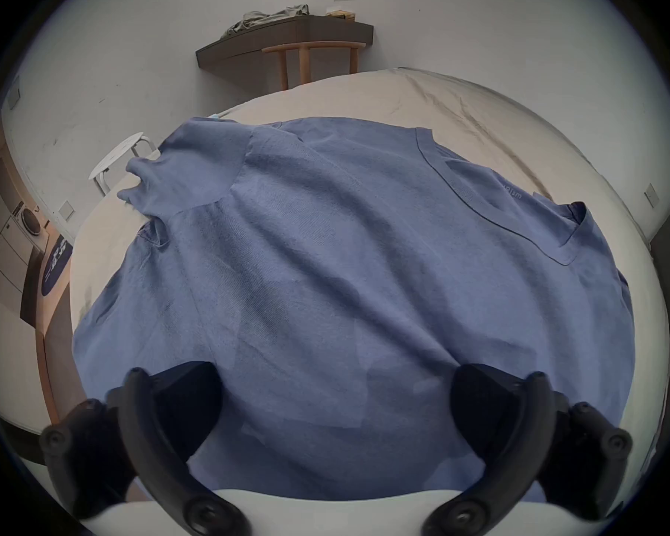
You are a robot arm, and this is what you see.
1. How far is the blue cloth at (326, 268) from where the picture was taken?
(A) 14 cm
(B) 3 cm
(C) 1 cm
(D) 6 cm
A
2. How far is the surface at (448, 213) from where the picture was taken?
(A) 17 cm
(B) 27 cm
A
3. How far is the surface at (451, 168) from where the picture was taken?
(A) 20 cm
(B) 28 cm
A
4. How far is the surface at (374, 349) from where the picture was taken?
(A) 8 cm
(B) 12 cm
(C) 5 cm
B
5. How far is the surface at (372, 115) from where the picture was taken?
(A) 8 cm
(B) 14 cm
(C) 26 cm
C
